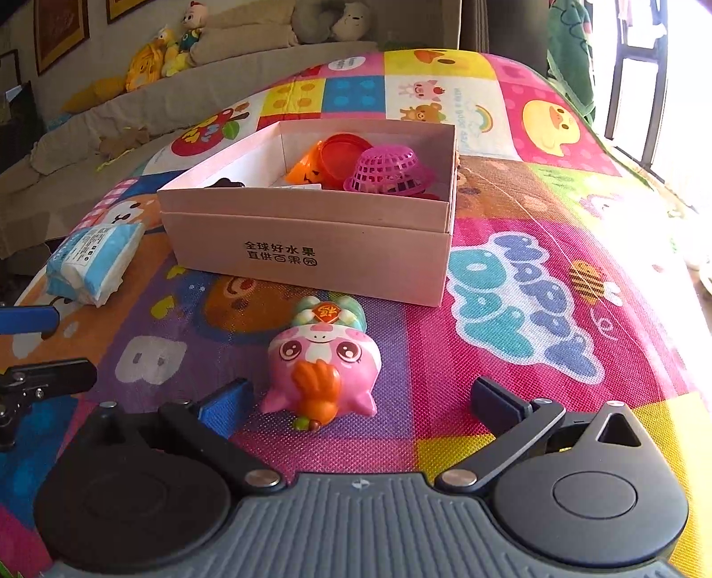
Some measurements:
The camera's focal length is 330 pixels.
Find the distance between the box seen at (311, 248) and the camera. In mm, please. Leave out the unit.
192
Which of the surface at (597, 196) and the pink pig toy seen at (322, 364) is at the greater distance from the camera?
surface at (597, 196)
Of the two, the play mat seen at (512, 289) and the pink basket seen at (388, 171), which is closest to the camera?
play mat
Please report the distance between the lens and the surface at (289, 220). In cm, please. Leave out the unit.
18.3
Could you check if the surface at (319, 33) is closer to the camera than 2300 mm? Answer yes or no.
yes
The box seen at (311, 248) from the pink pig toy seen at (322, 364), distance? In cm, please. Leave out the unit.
9.3
